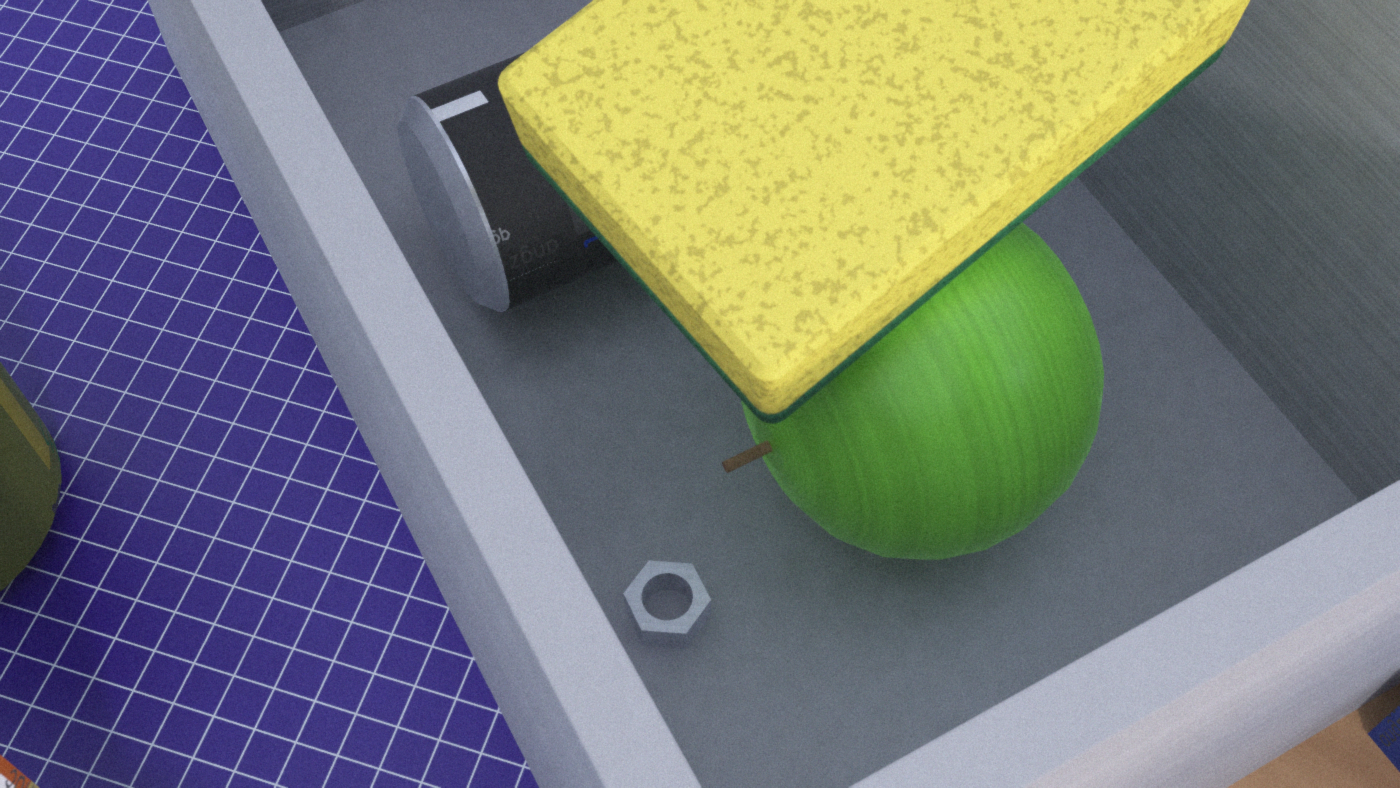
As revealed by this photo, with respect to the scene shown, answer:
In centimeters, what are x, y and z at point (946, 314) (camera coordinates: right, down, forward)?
(4.5, -1.5, 28.2)

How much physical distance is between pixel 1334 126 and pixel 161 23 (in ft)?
0.91

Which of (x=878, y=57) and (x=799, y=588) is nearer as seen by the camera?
(x=878, y=57)

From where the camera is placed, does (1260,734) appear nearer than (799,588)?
Yes

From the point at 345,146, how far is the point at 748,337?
0.19 meters

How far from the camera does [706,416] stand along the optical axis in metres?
0.36

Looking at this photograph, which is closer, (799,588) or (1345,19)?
(1345,19)

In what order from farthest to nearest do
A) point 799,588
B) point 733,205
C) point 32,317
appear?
point 32,317 → point 799,588 → point 733,205

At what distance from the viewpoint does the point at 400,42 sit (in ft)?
1.37

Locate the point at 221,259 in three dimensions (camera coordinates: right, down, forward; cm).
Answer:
(-11.9, -3.4, 38.4)

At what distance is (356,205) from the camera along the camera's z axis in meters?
0.24

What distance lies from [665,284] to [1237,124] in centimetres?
14.4

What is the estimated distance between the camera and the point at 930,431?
28.2 cm

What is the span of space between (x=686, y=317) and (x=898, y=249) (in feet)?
0.13

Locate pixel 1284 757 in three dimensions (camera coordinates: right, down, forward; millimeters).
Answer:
(121, 75, 318)

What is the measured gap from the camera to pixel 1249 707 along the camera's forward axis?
9.44 inches

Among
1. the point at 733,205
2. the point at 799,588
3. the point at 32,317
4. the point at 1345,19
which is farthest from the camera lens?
the point at 32,317

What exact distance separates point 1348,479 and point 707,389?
0.15m

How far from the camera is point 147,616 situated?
334 mm

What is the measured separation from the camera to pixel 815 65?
264 mm

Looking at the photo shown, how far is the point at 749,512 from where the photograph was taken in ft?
1.13

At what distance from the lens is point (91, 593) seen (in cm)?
33.7

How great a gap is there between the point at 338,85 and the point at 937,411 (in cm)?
20.9
